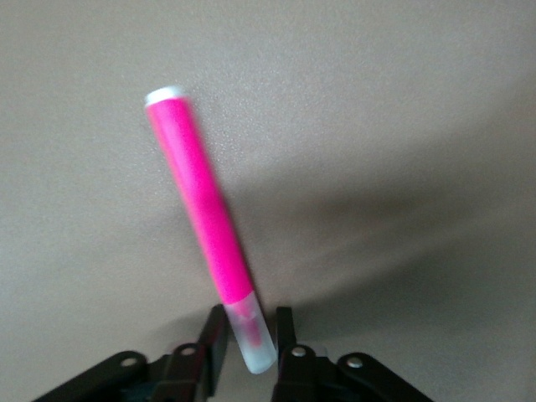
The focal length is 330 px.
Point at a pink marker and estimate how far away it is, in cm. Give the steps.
Location: (168, 108)
Endpoints: (161, 89), (262, 371)
Apparent size = sqrt((262 - 161)^2 + (371 - 89)^2) = 300 px
Real size ≈ 13.6 cm
Distance from the camera = focal length * real size / apparent size = 330 * 13.6 / 300 = 15.0 cm
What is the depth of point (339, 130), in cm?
13.9
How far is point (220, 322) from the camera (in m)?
0.146
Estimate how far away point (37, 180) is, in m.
0.152
